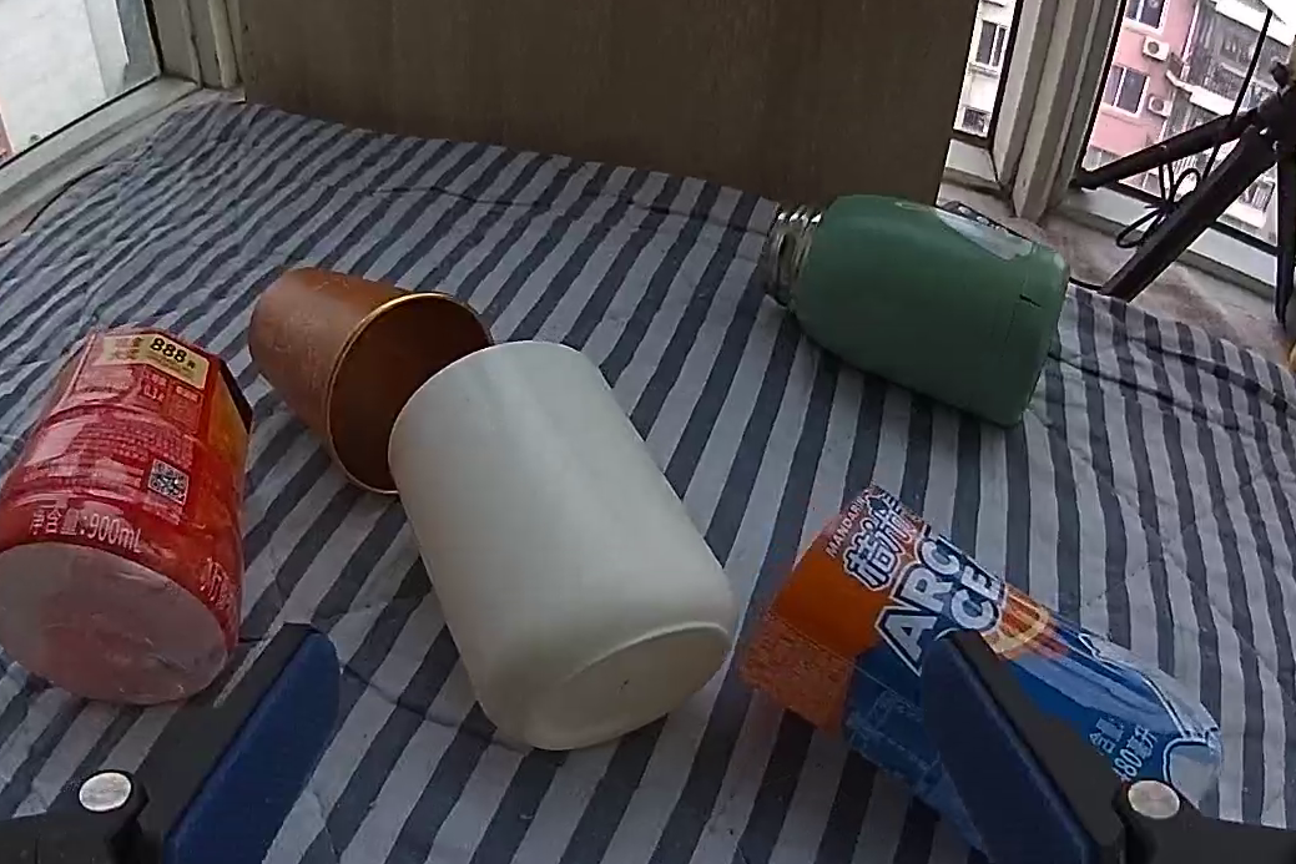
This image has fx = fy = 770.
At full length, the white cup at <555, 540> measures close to 114mm.
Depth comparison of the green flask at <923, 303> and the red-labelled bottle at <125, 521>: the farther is the green flask.
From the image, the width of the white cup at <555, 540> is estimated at 67mm.
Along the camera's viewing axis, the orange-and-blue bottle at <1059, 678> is 151mm out.
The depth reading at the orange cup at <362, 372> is 248mm.
